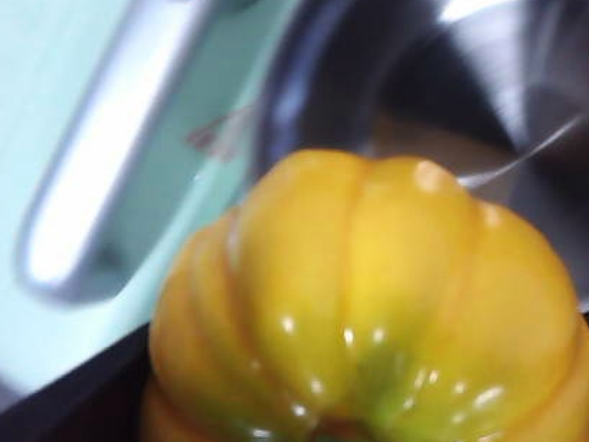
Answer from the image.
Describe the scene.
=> A glossy, ribbed yellow-orange object like a pumpkin or squash, with a greenish patch, fills the lower part of the view. Behind it are a shiny, dark metallic round pan or bowl and a silvery handle on a pale green surface. The picture is somewhat blurry, and dark edges show near the bottom left.
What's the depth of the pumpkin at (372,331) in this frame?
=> ~8.9 centimetres
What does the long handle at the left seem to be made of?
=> It seems to be made of shiny, silvery metal.
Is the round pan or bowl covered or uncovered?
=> Uncovered
